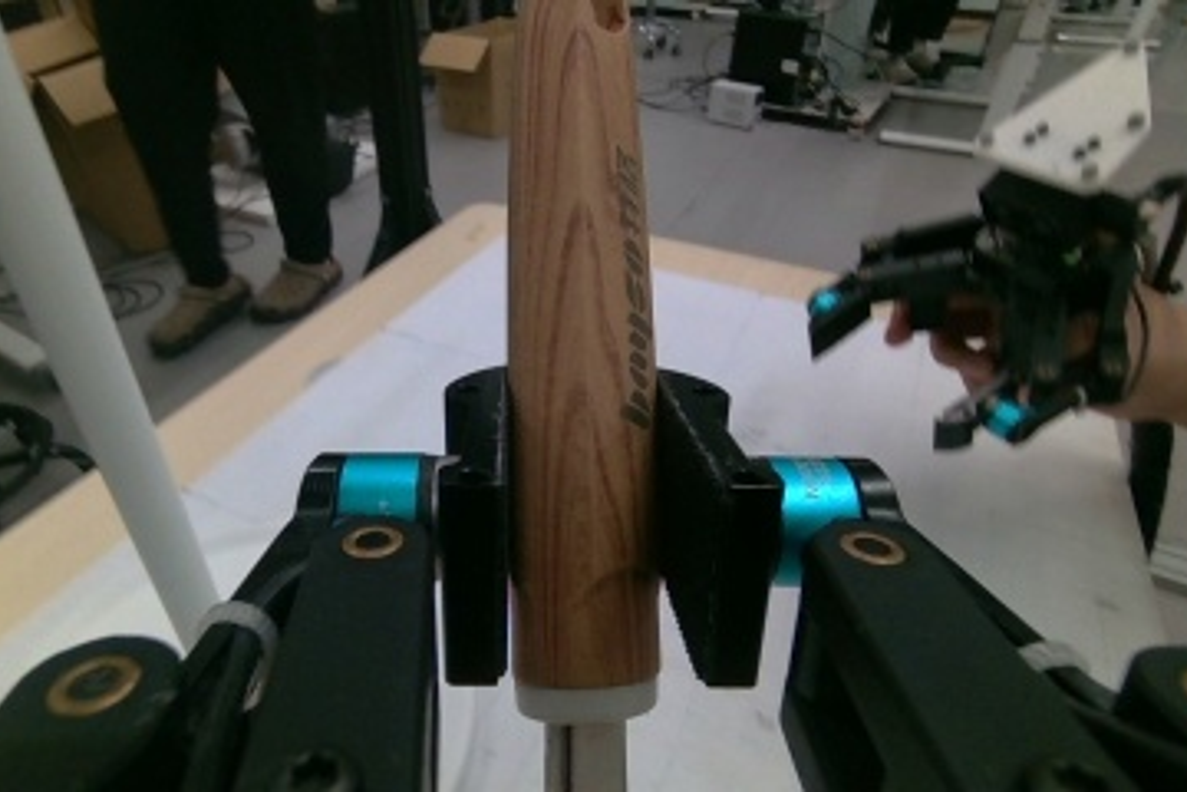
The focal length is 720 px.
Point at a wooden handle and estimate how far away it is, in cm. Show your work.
Pixel: (581, 361)
Opposite edges: (508, 345), (650, 343)
Apparent size = sqrt((650 - 508)**2 + (345 - 343)**2) = 142 px
Physical size ~ 1.7 cm
Depth = focal length * physical size / apparent size = 720 * 1.7 / 142 = 8.6 cm
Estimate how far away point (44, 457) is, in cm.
121.1
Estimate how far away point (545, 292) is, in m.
0.09
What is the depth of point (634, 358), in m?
0.09
